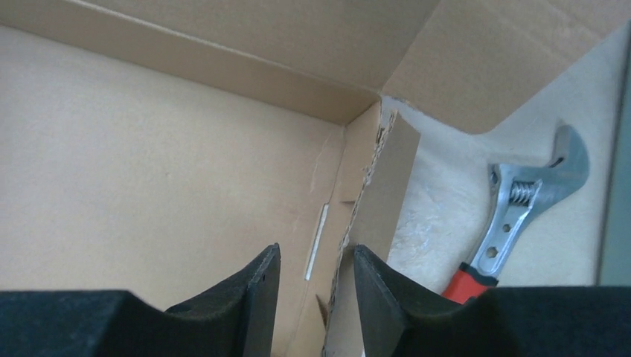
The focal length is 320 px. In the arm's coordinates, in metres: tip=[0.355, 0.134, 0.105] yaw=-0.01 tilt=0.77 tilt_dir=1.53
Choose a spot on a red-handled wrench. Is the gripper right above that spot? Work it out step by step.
Red-handled wrench: at (529, 189)
Going straight down, the gripper lands at: (315, 213)
Gap right in the picture ≈ 0.154 m
Gap up in the picture ≈ 0.018 m
Picture right, in the arm's axes = (cos(yaw), sin(yaw)) = (cos(-0.01), sin(-0.01)) = (1.000, -0.010)
Picture up, in the arm's axes = (-sin(yaw), cos(yaw)) = (0.010, 1.000)
Move = gap right · picture right + gap up · picture up = 0.154 · (1.000, -0.010) + 0.018 · (0.010, 1.000) = (0.154, 0.016) m
New position = tip + move = (0.355, 0.134) + (0.154, 0.016) = (0.509, 0.150) m
Distance to move = √(0.154² + 0.016²) = 0.155 m
Lined up (within 0.02 m)? 0.155 ≥ 0.02, so no
